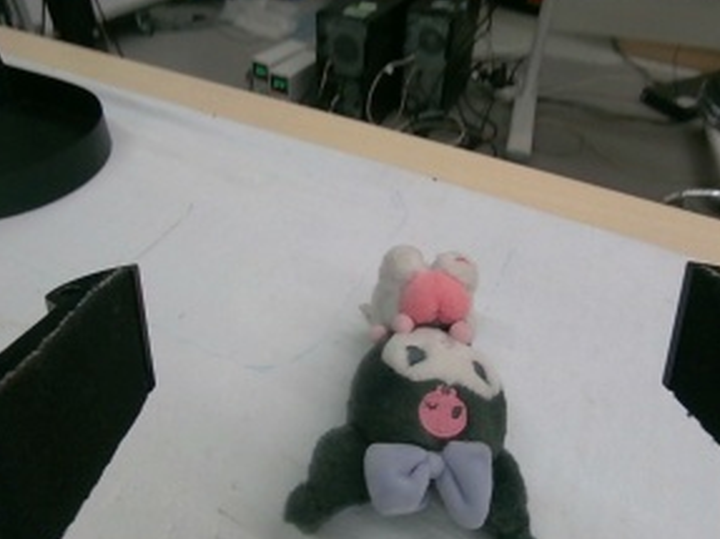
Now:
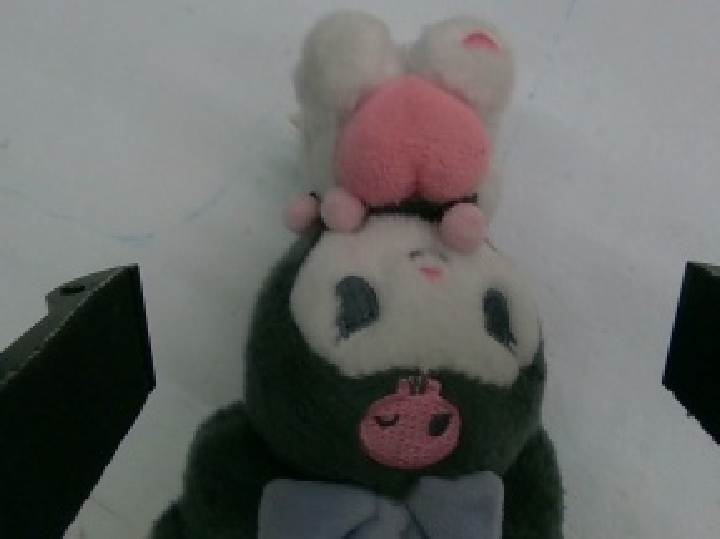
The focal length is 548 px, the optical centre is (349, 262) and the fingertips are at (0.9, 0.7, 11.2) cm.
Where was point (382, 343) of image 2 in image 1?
[429, 368]
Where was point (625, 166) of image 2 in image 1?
[541, 343]
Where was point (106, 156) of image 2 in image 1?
[244, 326]
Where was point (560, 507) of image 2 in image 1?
[524, 494]
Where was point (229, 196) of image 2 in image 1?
[319, 349]
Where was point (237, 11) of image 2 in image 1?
[323, 260]
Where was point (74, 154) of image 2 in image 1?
[224, 323]
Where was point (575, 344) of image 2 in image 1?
[526, 431]
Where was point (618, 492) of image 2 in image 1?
[561, 513]
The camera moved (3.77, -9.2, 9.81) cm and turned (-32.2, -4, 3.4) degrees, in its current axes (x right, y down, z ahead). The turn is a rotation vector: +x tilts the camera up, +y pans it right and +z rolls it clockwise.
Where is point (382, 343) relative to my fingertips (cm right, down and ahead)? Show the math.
In image 1: (429, 368)
Lens distortion: small
Corrected for the turn = (429, 368) rotated by (32.2, 4, -3.4) degrees = (472, 41)
Shift in y = 41 - 343 = -302 px
Pixels from centre = 41 - 262 = -221 px
Depth = (focal length * move down - pixels from centre * move ahead) / shift = (548 * (-9.2) - (-221) * 9.81) / (-302) = (-5041.6 - (-2168.01)) / (-302) = -2873.59 / (-302) = 9.5 cm
Right of the camera = (x - centre x) * depth / focal length = (382 - 349) * 9.5 / 548 = 0.6 cm
Down from the camera = (y - centre y) * depth / focal length = (343 - 262) * 9.5 / 548 = 1.4 cm
Offset = (right, down, depth) - fingertips = (0.6, 1.4, 9.5) - (0.9, 0.7, 11.2) = (-0.3, 0.7, -1.7) cm
Is that point where the fingertips would close? yes
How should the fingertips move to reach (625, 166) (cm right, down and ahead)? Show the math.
In image 1: (541, 343)
Lens distortion: small
Corrected for the turn = (541, 343) rotated by (32.2, 4, -3.4) degrees = (600, 3)
Shift in y = 3 - 166 = -163 px
Pixels from centre = 3 - 262 = -259 px
Depth = (focal length * move down - pixels from centre * move ahead) / shift = (548 * (-9.2) - (-259) * 9.81) / (-163) = (-5041.6 - (-2540.79)) / (-163) = -2500.81 / (-163) = 15.3 cm
Right of the camera = (x - centre x) * depth / focal length = (625 - 349) * 15.3 / 548 = 7.7 cm
Down from the camera = (y - centre y) * depth / focal length = (166 - 262) * 15.3 / 548 = -2.7 cm
Offset = (right, down, depth) - fingertips = (7.7, -2.7, 15.3) - (0.9, 0.7, 11.2) = (6.8, -3.4, 4.1) cm
Is that point where the fingertips would close? no
